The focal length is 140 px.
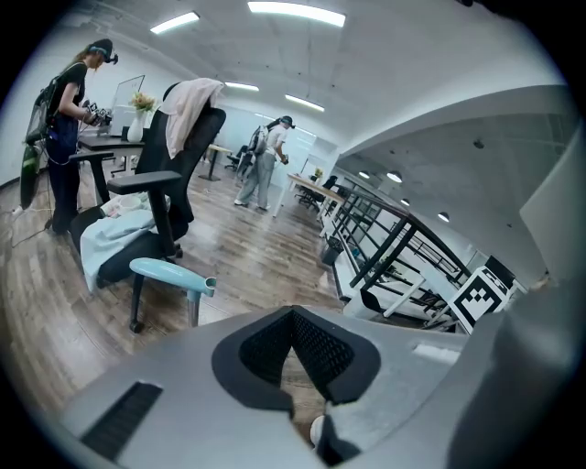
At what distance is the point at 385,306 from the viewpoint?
1322 mm

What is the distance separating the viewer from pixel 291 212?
306.4cm

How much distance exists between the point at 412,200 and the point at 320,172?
21.373ft

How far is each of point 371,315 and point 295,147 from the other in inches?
214.87

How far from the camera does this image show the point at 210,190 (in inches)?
89.41

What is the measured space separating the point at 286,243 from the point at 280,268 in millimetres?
518

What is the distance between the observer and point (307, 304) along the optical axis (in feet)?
3.555

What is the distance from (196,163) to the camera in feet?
1.721

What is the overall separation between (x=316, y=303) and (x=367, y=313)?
1.425 ft

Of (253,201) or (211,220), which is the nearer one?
(211,220)

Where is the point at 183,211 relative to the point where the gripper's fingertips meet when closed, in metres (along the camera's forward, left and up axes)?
(0.483, 0.556, 0.186)

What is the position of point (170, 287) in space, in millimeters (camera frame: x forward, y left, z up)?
(699, 782, -324)

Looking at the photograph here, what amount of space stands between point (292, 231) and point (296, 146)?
4.093m

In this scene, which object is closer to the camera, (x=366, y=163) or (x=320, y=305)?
(x=320, y=305)

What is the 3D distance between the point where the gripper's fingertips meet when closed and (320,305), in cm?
118.0

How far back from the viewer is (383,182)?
236.54 inches

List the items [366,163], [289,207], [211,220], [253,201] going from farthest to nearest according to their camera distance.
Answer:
[366,163]
[289,207]
[253,201]
[211,220]

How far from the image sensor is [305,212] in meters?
3.563

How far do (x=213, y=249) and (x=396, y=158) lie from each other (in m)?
6.109

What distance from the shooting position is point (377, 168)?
5.677 metres

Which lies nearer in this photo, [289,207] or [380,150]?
[289,207]

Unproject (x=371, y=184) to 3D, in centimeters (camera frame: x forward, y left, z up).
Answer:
(639.7, -413.9, 274.7)

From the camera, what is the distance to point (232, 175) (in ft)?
12.783

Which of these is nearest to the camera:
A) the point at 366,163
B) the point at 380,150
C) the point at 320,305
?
the point at 320,305

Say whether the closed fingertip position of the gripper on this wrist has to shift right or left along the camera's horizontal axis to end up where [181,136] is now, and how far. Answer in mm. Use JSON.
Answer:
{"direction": "left", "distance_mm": 503}

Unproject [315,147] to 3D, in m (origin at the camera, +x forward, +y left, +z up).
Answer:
(4.955, -0.947, 3.582)

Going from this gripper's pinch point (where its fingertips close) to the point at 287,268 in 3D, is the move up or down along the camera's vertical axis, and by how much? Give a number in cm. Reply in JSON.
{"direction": "down", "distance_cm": 26.7}
